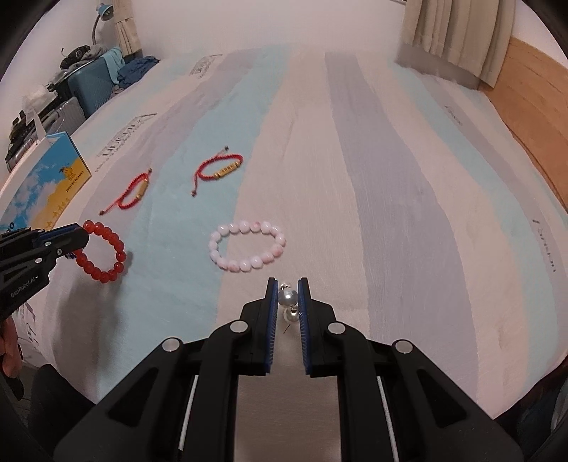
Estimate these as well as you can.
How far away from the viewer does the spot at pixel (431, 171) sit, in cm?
About 33.2 cm
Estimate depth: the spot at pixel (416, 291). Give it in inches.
About 8.2 in
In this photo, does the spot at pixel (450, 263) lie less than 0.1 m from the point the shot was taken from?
No
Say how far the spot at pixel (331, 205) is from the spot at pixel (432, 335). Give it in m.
About 0.197 m
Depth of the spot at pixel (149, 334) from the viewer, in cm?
About 17.2 cm
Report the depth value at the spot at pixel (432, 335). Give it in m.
About 0.178 m
